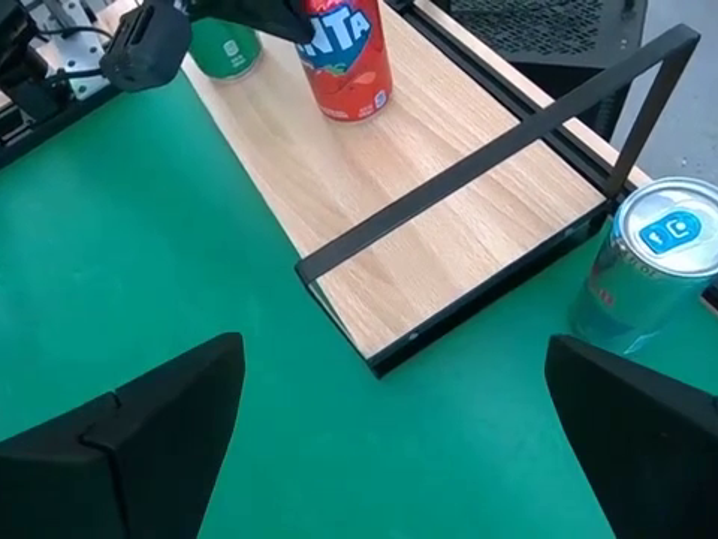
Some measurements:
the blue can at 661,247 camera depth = 0.22 metres
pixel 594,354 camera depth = 0.09 metres
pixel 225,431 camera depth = 0.09 metres
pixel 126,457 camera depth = 0.06 metres
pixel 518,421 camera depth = 0.32 metres
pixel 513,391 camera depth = 0.33 metres
